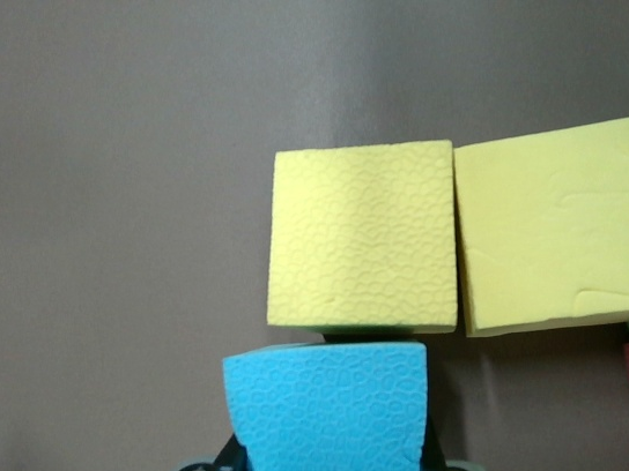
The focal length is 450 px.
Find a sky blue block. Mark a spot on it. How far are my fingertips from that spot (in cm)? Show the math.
Where the fingertips would meet: at (338, 451), depth ≈ 16.4 cm
Sky blue block: at (328, 416), depth ≈ 12.8 cm
Ahead = object depth - fingertip depth = 12.8 - 16.4 = -3.6 cm
Right of the fingertips ≈ 0.0 cm
Down from the fingertips ≈ -2.4 cm
Straight-line distance = √(ahead² + right² + down²) = √((-3.6)² + 0.0² + (-2.4)²) = 4.3 cm
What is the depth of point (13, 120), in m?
0.256
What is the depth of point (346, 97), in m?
0.220
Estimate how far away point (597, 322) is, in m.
0.154
